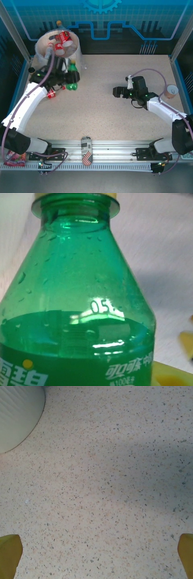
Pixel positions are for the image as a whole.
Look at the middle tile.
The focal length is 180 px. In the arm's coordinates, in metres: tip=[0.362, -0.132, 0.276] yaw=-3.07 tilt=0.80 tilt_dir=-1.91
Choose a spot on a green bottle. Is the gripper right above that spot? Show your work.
Green bottle: pixel (75, 327)
Spot straight below the gripper: (73, 364)
Error right in the picture ≈ -0.017 m
Error up in the picture ≈ 0.015 m
Picture right, in the arm's axes = (cos(yaw), sin(yaw)) = (cos(-3.07), sin(-3.07)) = (-0.997, -0.072)
Picture up, in the arm's axes = (-sin(yaw), cos(yaw)) = (0.072, -0.997)
Move = error right × picture right + error up × picture up = -0.017 × (-0.997, -0.072) + 0.015 × (0.072, -0.997) = (0.018, -0.014) m
New position = tip + move = (0.362, -0.132) + (0.018, -0.014) = (0.380, -0.146) m
Distance to move = √(0.018² + (-0.014)²) = 0.023 m
Lined up (within 0.02 m)? 0.023 ≥ 0.02, so no
